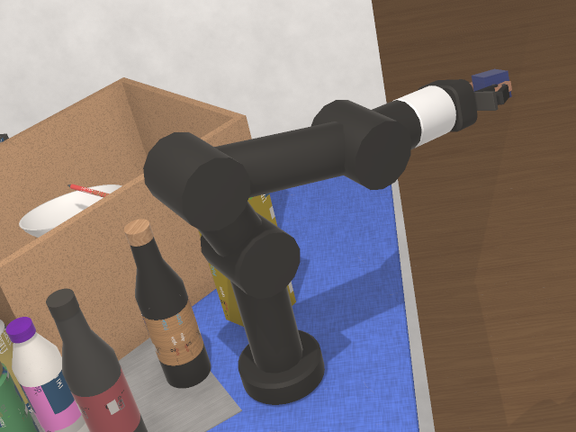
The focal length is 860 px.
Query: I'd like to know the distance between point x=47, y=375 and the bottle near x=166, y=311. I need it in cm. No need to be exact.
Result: 15 centimeters
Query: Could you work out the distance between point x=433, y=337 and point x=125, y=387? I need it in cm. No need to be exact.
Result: 143 centimeters
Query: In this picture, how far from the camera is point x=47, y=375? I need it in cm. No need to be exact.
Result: 98 centimeters
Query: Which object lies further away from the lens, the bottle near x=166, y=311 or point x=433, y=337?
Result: point x=433, y=337
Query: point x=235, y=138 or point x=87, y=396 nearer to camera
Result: point x=87, y=396
